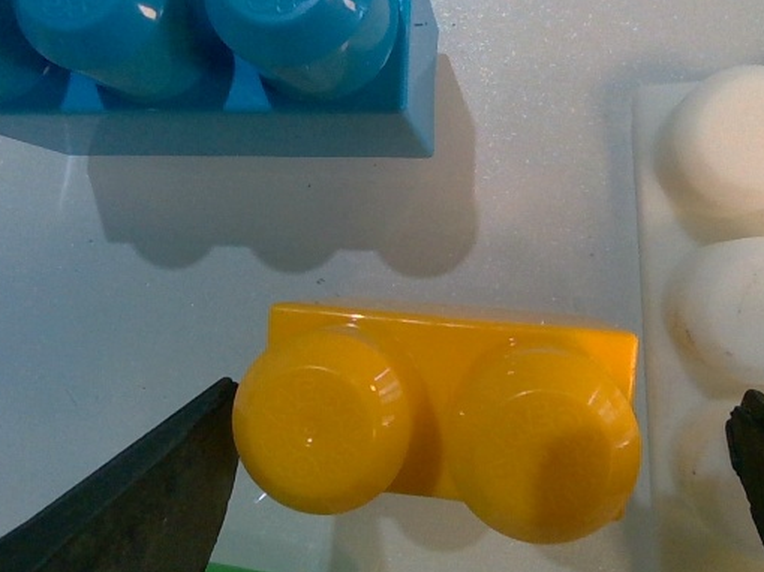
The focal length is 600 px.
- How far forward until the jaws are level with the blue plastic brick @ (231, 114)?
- 3.0 centimeters
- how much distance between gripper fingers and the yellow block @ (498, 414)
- 2.2 centimeters
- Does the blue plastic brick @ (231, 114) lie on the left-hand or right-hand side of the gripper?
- left
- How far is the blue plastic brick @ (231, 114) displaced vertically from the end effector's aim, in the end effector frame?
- 4.1 centimeters up
